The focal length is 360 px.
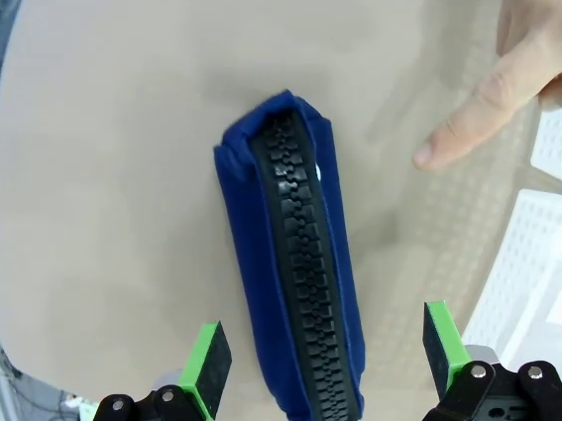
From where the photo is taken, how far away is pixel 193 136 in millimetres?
235

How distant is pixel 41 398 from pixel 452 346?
1.885 meters

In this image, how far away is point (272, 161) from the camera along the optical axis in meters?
0.154

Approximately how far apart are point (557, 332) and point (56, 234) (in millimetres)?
487

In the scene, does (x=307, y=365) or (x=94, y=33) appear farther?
(x=94, y=33)

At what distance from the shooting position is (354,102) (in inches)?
9.24

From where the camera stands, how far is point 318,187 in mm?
158

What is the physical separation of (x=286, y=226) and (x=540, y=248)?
0.612 feet

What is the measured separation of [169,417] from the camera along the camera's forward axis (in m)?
0.084

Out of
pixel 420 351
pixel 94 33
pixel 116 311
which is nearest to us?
pixel 94 33

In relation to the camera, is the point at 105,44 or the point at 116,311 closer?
the point at 105,44

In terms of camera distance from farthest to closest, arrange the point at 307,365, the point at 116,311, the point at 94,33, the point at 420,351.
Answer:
the point at 420,351
the point at 116,311
the point at 94,33
the point at 307,365

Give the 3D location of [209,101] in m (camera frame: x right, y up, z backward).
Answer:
(-0.048, 0.073, -0.231)

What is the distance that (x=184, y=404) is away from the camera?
9.0 centimetres

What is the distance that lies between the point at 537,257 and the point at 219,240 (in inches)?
8.97

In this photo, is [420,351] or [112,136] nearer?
[112,136]

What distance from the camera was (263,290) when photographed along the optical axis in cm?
23.5

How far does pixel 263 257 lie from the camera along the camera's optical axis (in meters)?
0.228

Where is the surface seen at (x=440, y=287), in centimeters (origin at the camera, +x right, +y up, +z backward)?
(12.9, -6.2, -26.8)

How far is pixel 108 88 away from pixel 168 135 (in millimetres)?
58

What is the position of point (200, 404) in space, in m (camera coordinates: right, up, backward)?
(-0.025, -0.061, -0.100)

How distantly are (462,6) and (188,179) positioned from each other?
0.796ft

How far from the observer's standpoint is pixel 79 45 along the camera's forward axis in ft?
0.709
